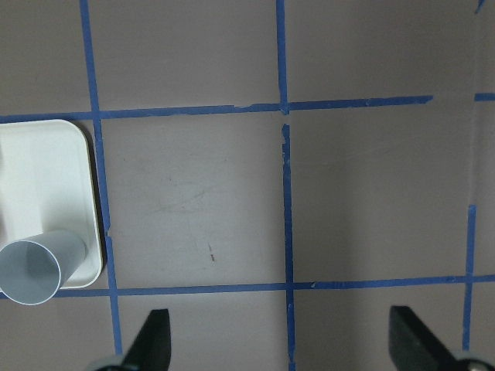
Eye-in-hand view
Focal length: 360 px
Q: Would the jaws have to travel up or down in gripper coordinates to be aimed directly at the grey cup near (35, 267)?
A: down
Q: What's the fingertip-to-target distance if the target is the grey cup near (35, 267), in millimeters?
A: 412 mm
